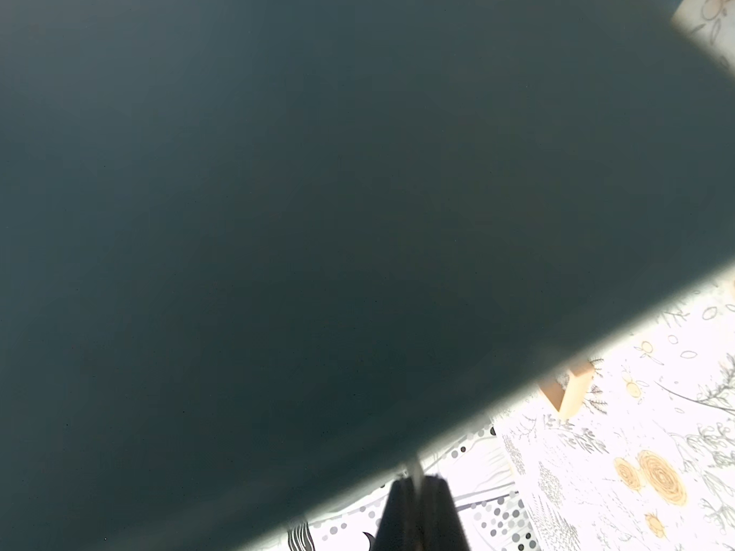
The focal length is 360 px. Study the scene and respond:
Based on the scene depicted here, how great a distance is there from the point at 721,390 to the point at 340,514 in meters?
0.590

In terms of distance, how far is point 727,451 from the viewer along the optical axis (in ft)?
0.592

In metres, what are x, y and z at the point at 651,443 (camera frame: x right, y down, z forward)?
(0.214, 0.118, 0.238)

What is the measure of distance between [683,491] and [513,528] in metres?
0.484

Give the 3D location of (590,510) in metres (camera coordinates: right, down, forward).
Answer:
(0.241, 0.238, 0.349)

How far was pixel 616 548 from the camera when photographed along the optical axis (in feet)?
1.052

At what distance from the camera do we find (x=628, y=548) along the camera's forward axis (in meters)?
0.301

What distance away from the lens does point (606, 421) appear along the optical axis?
28.3cm

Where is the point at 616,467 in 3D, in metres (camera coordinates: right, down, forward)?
(0.223, 0.160, 0.286)

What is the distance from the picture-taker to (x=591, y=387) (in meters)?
0.288

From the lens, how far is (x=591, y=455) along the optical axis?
0.319 m

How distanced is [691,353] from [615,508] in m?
0.207

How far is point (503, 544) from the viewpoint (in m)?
0.602

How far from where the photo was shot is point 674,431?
0.216 meters

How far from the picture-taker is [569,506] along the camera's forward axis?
1.289ft
